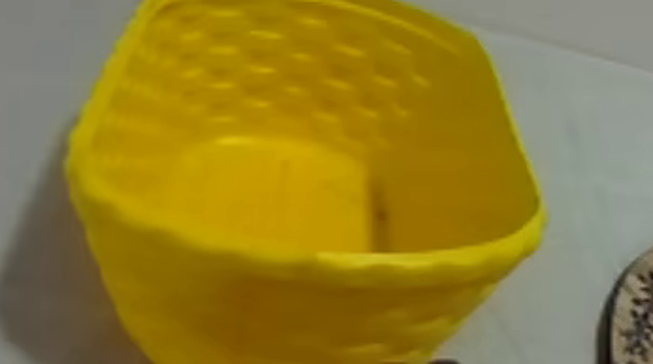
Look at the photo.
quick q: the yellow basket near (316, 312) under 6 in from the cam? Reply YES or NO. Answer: NO
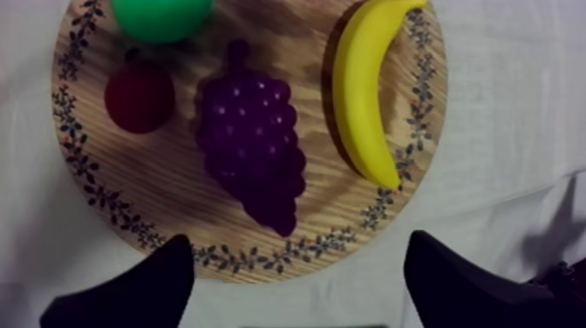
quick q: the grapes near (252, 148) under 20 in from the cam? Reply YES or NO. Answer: YES
